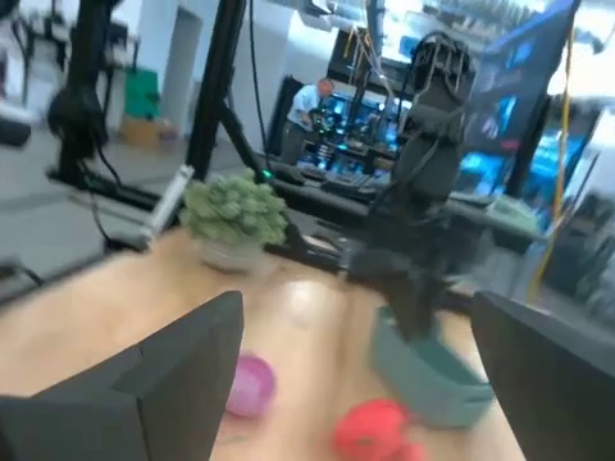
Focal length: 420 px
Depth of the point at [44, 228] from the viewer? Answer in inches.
103.0in.
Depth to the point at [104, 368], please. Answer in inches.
2.6in.
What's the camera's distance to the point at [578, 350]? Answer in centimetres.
7.0cm.
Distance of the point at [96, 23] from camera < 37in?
Yep.
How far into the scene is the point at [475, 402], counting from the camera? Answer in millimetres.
398mm.
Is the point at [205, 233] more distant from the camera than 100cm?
Nope.
